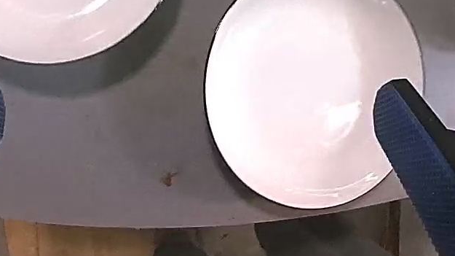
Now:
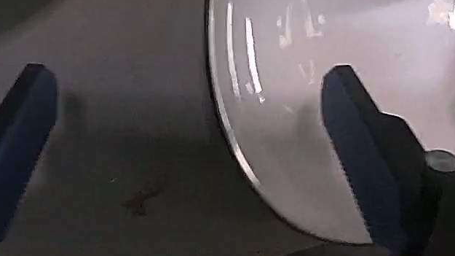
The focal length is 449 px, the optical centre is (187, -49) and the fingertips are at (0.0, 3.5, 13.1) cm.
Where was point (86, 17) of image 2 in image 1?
[146, 81]
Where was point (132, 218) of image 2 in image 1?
[164, 187]
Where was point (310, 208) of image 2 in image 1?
[270, 190]
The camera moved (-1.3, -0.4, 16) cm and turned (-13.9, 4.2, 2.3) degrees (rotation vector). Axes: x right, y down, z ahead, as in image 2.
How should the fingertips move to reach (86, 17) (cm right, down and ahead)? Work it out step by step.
Same point in image 1: (146, 81)
Lens distortion: too large to triangulate
Depth by eye ≈ 13.9 cm
Right of the camera = (x - centre x) * depth / focal length = (86 - 187) * 13.9 / 449 = -3.1 cm
Down from the camera = (y - centre y) * depth / focal length = (17 - (-49)) * 13.9 / 449 = 2.0 cm
Offset = (right, down, depth) - fingertips = (-3.1, 2.0, 13.9) - (0.0, 3.5, 13.1) = (-3.1, -1.5, 0.8) cm
Would closing now pinch that exact spot? maybe
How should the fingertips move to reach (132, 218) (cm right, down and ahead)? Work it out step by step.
Same point in image 1: (164, 187)
Lens distortion: large, but it mostly cancels out here
With the camera's turn undone = (164, 187) rotated by (13.9, -4.2, -2.3) degrees = (141, 64)
Disparity in y = 64 - 218 = -154 px
Pixels from centre = 64 - (-49) = 113 px
Depth = (focal length * move down - pixels from centre * move ahead) / disparity = (449 * (-0.4) - 113 * 16) / (-154) = (-179.6 - 1808) / (-154) = -1987.6 / (-154) = 12.9 cm
Right of the camera ≈ -1.8 cm
Down from the camera ≈ 8.8 cm
Offset = (right, down, depth) - fingertips = (-1.8, 8.8, 12.9) - (0.0, 3.5, 13.1) = (-1.8, 5.3, -0.2) cm
Would closing now pinch that exact spot? no
